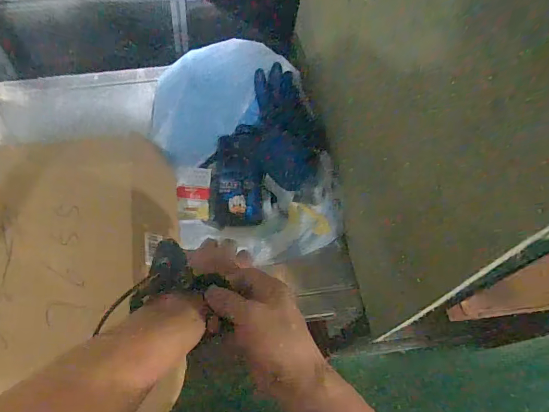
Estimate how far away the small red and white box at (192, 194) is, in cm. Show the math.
Endpoints: (194, 167), (192, 219)
Physical span: about 8.7 cm
Apparent span = sqrt((194 - 192)^2 + (219 - 167)^2) = 52 px
Focal length: about 410 px
Depth = focal length * physical span / apparent span = 410 * 8.7 / 52 = 68.6 cm
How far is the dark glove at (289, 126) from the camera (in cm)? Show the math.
Endpoints: (279, 63), (285, 190)
Physical span: about 22.2 cm
Apparent span = sqrt((285 - 279)^2 + (190 - 63)^2) = 127 px
Depth = focal length * physical span / apparent span = 410 * 22.2 / 127 = 71.7 cm
